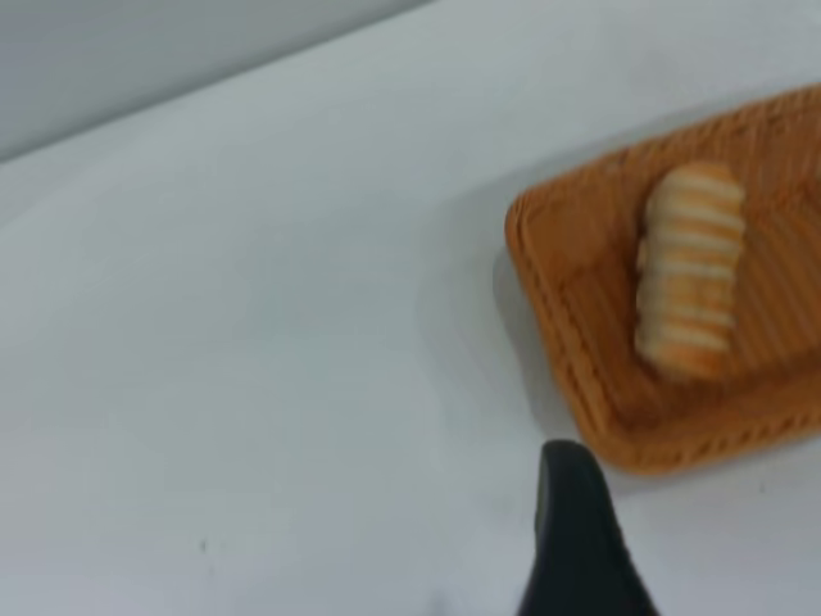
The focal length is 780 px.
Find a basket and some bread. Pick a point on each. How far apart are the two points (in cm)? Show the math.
Basket: pixel (563, 347), depth ≈ 47.3 cm
Bread: pixel (690, 285), depth ≈ 50.7 cm
Difference across the image ≈ 9.5 cm
Depth difference = 50.7 - 47.3 = 3.4 cm
Straight-line distance = √(difference across the image² + depth difference²) = √(9.5² + 3.4²) = 10.1 cm
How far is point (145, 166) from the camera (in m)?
0.645
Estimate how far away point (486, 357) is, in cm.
56.4
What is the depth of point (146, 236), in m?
0.622
